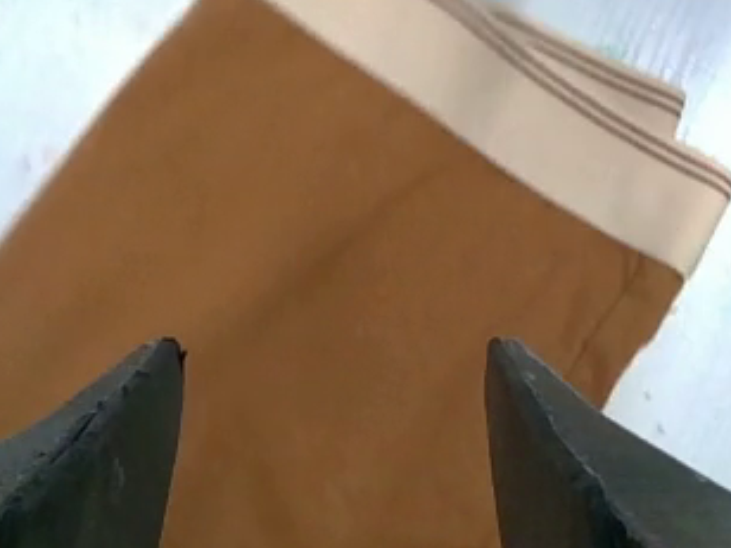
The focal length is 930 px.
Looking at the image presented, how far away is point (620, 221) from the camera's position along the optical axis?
278 millimetres

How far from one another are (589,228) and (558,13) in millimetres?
70

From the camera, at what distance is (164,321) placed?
0.262m

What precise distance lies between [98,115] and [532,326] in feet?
0.462

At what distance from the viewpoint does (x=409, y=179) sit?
270 mm

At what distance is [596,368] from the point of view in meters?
0.273

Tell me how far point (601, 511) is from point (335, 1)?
8.75 inches

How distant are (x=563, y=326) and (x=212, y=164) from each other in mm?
112

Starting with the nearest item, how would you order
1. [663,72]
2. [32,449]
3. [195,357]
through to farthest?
[32,449] < [195,357] < [663,72]

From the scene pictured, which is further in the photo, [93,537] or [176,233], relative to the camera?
[176,233]

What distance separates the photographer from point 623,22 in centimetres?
28.7

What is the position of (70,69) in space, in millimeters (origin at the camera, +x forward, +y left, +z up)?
(270, 87, 60)

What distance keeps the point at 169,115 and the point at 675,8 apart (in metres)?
0.163

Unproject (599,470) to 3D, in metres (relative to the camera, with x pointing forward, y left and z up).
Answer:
(0.093, -0.023, -0.019)

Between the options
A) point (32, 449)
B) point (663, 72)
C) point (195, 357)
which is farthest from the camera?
point (663, 72)

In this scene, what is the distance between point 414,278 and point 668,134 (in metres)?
0.093

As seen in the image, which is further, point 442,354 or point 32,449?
point 442,354

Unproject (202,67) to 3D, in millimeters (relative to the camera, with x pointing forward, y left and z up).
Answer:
(270, 48, 61)

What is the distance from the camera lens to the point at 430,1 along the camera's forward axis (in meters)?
0.280

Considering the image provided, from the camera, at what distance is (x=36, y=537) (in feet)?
0.276

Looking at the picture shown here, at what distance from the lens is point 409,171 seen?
0.270 meters

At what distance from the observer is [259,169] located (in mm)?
265

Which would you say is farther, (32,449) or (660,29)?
(660,29)
